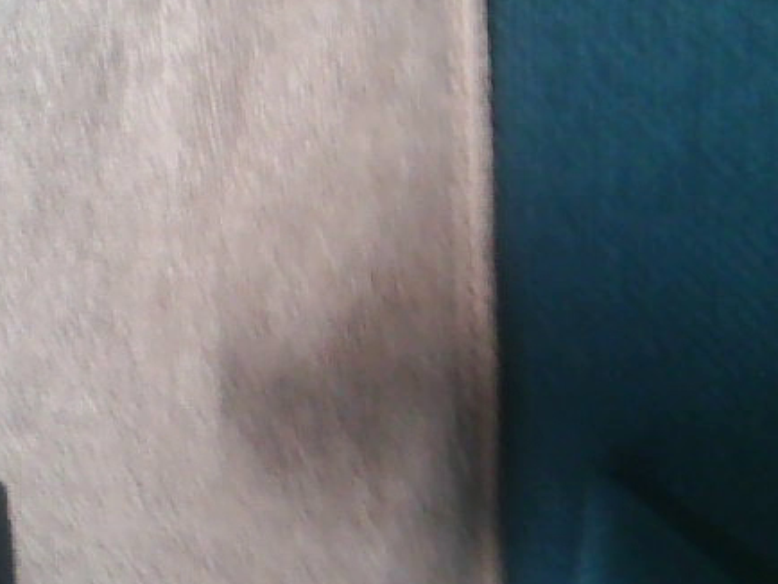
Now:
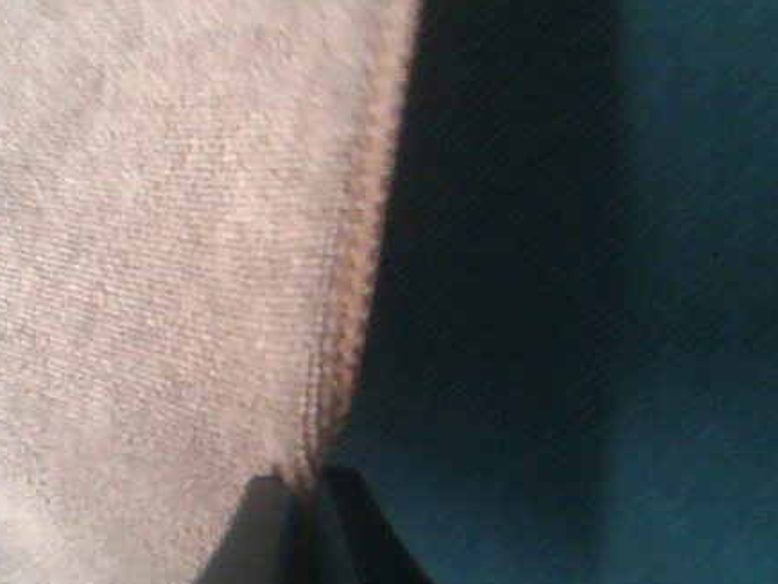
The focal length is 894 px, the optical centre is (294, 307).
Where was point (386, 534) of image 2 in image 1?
on the gripper
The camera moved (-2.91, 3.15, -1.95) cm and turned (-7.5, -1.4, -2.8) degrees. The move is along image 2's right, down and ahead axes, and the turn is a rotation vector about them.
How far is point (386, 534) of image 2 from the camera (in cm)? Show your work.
Match in image 1: it moves with the camera, so can't triangulate
Depth by eye ≈ 9.8 cm
